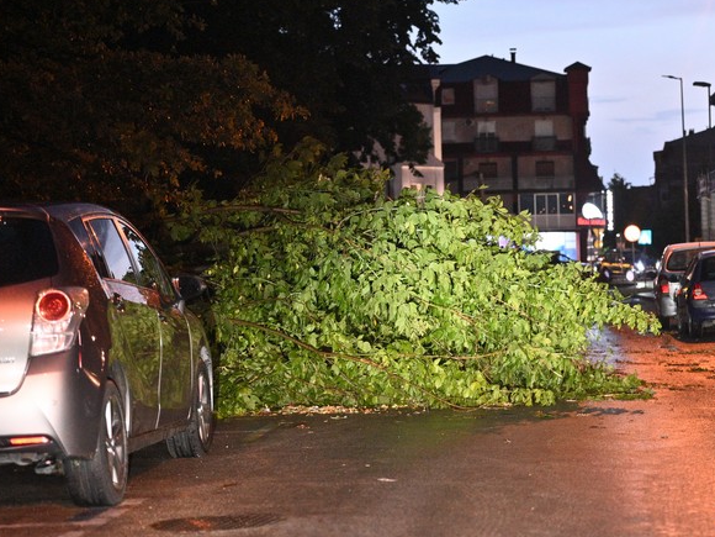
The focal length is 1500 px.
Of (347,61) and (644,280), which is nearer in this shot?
(347,61)

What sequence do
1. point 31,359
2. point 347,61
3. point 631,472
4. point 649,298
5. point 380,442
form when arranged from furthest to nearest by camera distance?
point 649,298 > point 347,61 > point 380,442 > point 631,472 > point 31,359

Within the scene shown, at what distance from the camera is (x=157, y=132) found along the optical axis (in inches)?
753

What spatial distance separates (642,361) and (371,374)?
7.75 metres

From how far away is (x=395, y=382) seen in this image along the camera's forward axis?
13.6 m

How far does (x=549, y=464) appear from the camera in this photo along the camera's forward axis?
9850 millimetres

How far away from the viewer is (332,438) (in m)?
11.6

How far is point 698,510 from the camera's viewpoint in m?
7.95

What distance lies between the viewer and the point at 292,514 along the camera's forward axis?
8.07 meters

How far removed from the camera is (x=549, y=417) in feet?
42.1

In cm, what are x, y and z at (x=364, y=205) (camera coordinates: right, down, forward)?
(6, -60, 1428)

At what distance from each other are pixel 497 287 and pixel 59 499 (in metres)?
6.16

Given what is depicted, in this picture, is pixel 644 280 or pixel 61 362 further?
pixel 644 280

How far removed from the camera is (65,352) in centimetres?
788

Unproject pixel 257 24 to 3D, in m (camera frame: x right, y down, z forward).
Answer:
(-2.04, -4.95, 30.40)

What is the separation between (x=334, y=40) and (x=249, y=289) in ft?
64.0

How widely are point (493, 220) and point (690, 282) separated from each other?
11.3 m

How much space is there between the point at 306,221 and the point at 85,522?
679 centimetres

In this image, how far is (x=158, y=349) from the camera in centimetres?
950

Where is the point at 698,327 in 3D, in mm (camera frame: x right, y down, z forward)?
(5554, 964, 24393)

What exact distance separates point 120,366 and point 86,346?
1.80 ft

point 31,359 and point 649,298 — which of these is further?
point 649,298

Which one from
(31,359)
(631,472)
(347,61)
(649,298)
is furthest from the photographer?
(649,298)
